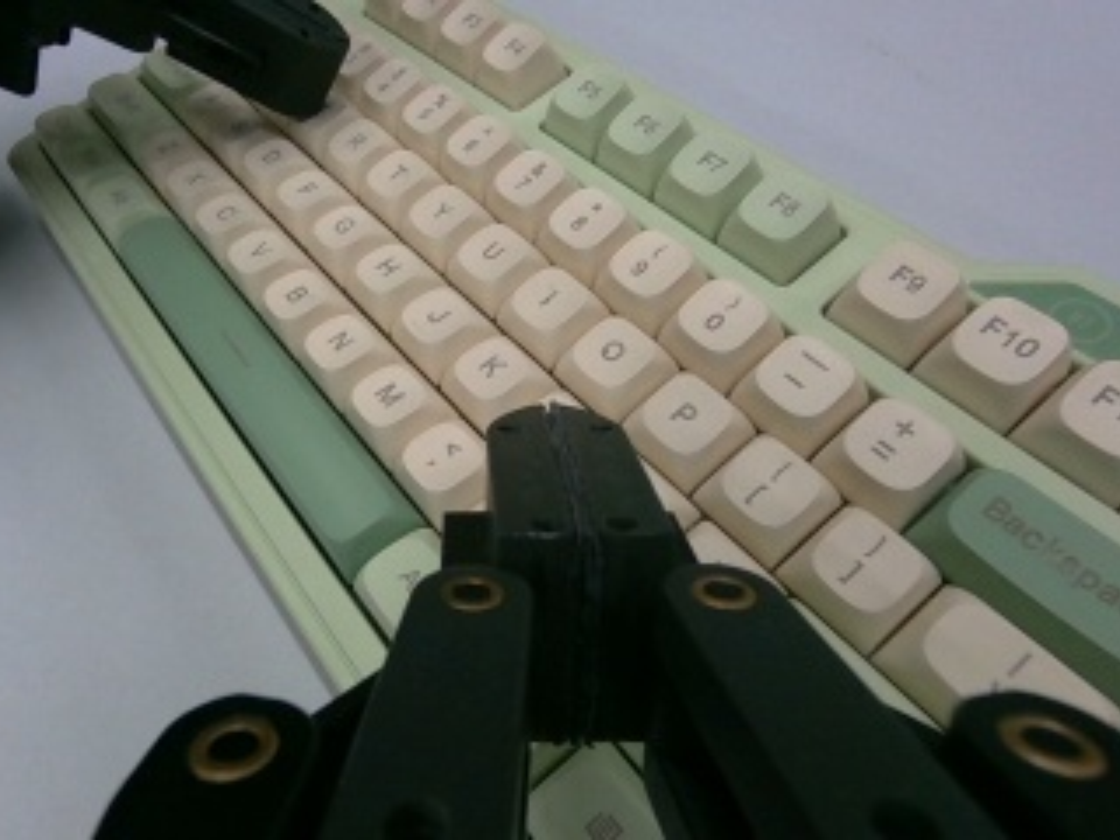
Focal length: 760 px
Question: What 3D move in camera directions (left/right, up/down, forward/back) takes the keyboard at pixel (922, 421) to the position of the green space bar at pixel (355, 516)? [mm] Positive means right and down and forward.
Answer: (-95, +17, +16)

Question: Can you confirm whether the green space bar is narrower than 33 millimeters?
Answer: Yes

